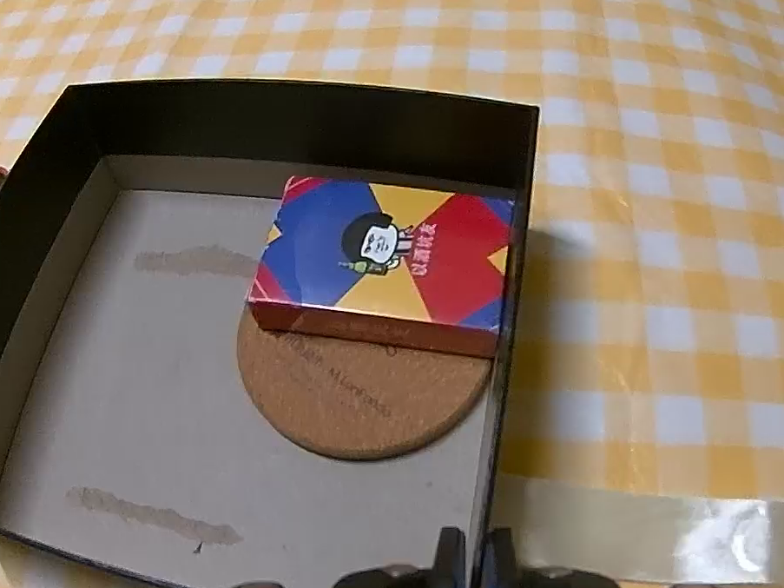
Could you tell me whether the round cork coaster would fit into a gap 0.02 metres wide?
no

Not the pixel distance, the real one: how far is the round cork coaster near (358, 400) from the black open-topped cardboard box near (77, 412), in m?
0.108 metres

